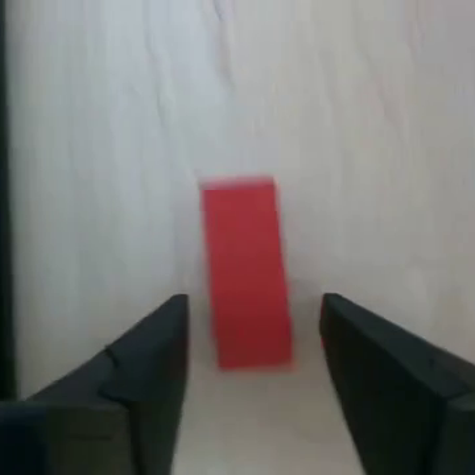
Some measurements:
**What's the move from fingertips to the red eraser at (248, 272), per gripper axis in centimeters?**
To land the fingertips on the red eraser at (248, 272), translate the gripper 0.2 cm to the left, 1.0 cm up and 0.4 cm forward.

